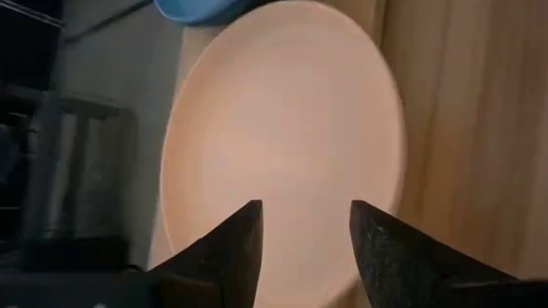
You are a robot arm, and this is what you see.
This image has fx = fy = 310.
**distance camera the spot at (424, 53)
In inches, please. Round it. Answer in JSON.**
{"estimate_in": 7}

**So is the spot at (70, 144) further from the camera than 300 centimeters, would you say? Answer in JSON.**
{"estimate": false}

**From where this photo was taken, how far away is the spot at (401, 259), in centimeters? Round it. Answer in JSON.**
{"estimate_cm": 7}

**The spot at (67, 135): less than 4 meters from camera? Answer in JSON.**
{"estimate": true}

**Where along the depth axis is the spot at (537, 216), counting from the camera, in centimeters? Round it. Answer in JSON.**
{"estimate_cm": 14}

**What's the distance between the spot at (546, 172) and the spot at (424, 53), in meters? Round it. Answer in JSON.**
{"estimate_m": 0.09}

